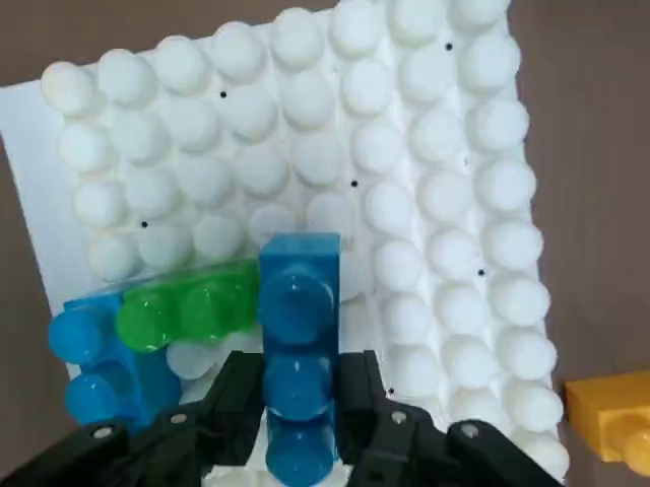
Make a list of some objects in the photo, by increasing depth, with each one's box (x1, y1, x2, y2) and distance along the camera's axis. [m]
- green toy block: [116, 260, 259, 352], 0.180 m
- white bumpy board: [0, 0, 569, 479], 0.203 m
- orange toy block: [566, 371, 650, 477], 0.218 m

